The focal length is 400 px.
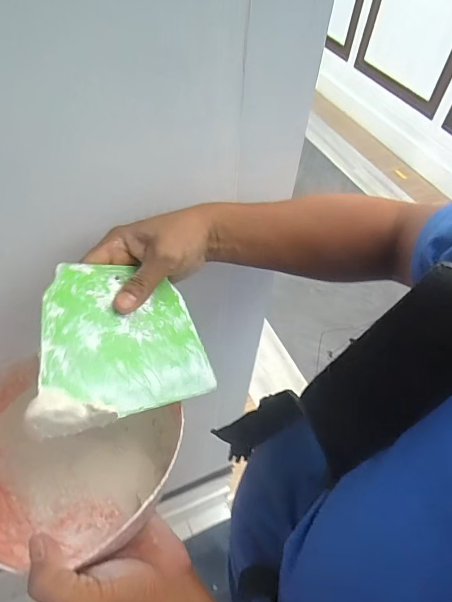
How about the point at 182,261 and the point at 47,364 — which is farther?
the point at 182,261

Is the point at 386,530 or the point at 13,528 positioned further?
the point at 13,528

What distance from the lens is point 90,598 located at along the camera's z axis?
27.2 centimetres

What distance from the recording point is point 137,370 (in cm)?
34.6

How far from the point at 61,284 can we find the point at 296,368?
198.2cm

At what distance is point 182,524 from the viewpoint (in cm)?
160.4

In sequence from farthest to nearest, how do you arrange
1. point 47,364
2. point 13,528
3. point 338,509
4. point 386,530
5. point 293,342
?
point 293,342, point 13,528, point 47,364, point 338,509, point 386,530

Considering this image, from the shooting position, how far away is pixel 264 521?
346mm

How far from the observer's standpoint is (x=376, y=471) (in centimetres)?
24.5

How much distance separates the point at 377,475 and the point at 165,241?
0.244 meters

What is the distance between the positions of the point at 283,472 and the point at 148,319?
0.599ft

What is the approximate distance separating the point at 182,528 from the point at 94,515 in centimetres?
143.0

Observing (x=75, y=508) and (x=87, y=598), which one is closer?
(x=87, y=598)

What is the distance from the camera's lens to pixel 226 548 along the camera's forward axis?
1263 mm

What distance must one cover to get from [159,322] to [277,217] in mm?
163

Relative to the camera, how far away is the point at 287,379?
2.156 meters

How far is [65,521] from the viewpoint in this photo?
1.147 ft

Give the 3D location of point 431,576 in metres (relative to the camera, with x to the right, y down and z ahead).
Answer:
(0.093, 0.125, 0.182)

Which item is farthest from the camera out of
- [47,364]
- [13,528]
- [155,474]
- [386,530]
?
[155,474]

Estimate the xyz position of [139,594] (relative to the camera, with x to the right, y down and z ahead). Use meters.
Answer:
(-0.062, 0.210, 0.287)

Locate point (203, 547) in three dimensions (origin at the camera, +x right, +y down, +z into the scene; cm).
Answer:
(-7.0, 76.4, 124.2)

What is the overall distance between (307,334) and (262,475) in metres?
1.945

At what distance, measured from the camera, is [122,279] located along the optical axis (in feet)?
1.199
